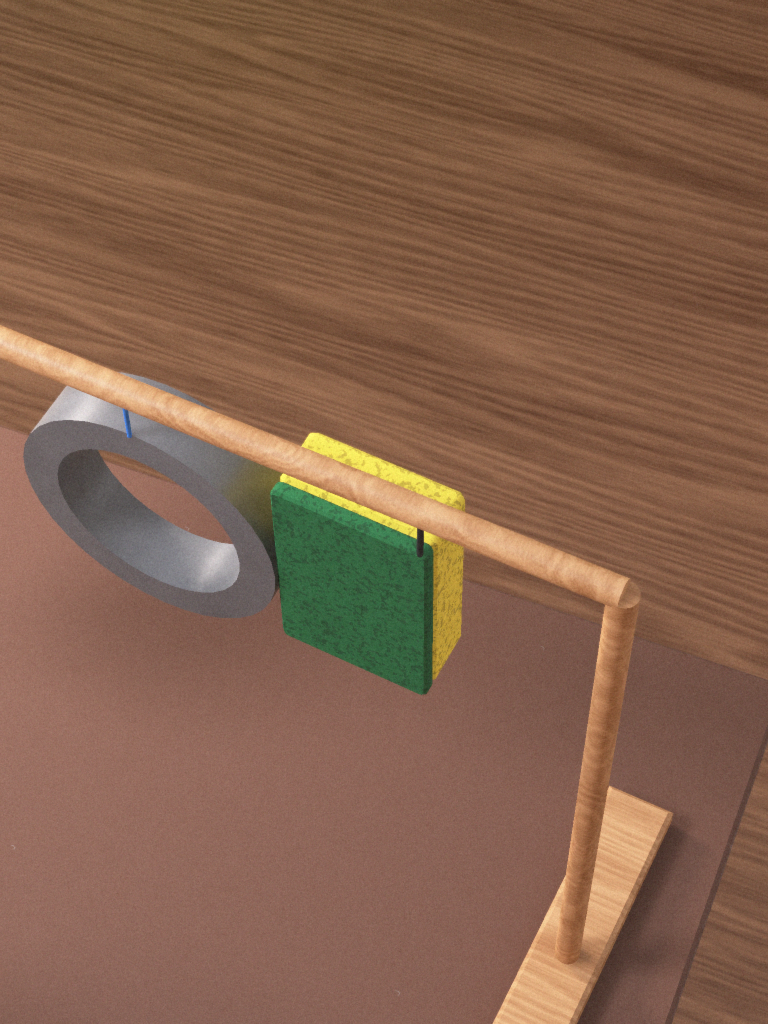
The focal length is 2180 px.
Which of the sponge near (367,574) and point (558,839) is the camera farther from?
Point (558,839)

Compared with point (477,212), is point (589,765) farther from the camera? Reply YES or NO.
NO

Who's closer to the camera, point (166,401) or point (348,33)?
Point (166,401)

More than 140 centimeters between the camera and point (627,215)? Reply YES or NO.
YES

